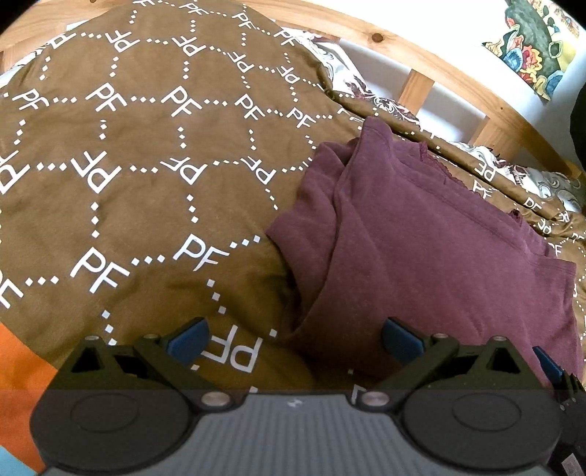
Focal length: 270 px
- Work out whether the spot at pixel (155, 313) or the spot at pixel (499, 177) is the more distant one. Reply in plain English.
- The farther one is the spot at pixel (499, 177).
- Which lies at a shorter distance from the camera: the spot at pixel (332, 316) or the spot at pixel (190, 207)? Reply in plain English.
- The spot at pixel (332, 316) is closer to the camera.
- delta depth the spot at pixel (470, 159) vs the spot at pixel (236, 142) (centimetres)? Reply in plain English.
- 8.1 centimetres, approximately.
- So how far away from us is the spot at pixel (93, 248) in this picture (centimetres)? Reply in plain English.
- Close to 12.9 centimetres.
